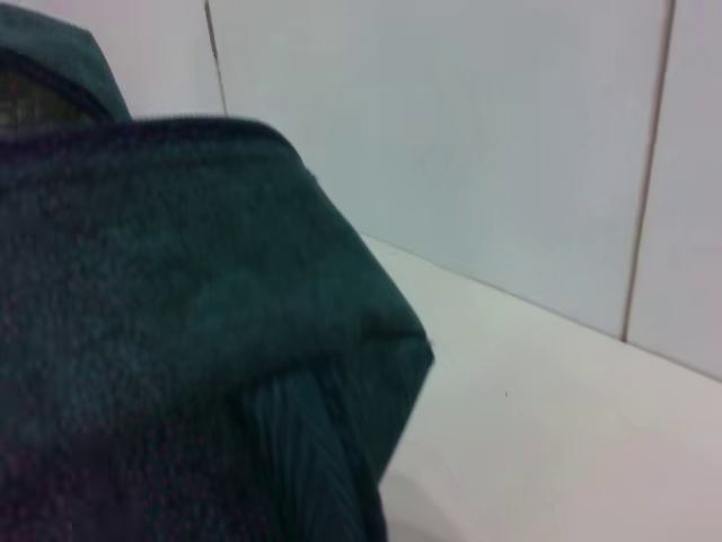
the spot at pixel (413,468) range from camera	0.298 meters
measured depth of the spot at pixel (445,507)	0.278 meters
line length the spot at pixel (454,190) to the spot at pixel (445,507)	0.199 meters
